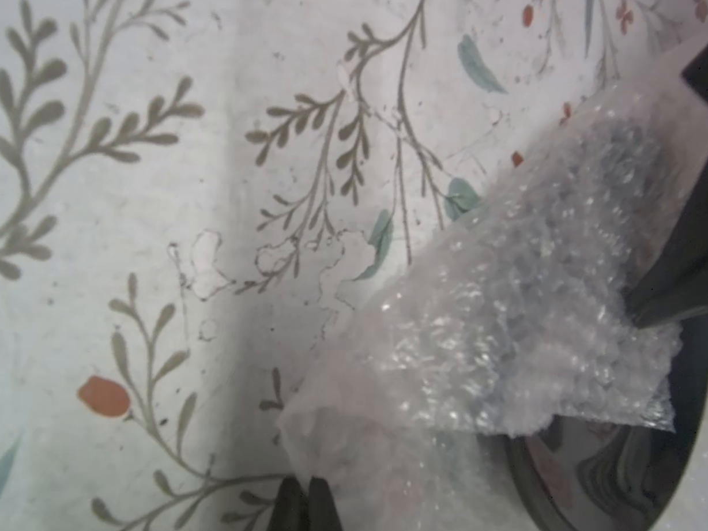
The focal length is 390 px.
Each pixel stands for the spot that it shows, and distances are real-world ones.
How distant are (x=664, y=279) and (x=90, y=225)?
0.630ft

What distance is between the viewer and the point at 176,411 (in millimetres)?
85

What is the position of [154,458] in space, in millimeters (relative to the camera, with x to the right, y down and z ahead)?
(-46, 41, 82)

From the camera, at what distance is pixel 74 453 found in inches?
2.87

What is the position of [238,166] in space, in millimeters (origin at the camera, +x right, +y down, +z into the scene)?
(-29, -23, 93)

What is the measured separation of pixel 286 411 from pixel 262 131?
0.068 m

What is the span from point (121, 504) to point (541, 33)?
0.197m

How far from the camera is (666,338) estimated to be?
0.193m

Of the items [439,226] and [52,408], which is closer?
[52,408]

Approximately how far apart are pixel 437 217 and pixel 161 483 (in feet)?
0.347

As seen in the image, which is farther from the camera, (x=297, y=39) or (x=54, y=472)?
(x=297, y=39)

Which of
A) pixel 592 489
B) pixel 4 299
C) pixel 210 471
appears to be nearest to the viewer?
pixel 4 299

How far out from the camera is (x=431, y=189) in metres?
0.130

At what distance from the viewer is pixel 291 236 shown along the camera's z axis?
0.102 meters

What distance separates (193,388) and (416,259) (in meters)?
0.075

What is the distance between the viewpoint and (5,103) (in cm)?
6.7

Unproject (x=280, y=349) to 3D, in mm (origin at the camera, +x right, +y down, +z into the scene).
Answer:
(-20, 21, 100)

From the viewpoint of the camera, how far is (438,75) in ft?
0.430

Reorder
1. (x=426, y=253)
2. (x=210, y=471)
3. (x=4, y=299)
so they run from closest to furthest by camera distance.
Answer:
(x=4, y=299) < (x=210, y=471) < (x=426, y=253)

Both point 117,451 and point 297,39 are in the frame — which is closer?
point 117,451

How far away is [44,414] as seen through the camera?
2.75 inches

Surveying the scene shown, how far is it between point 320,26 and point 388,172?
0.041 m

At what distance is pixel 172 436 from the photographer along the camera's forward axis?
0.084 m
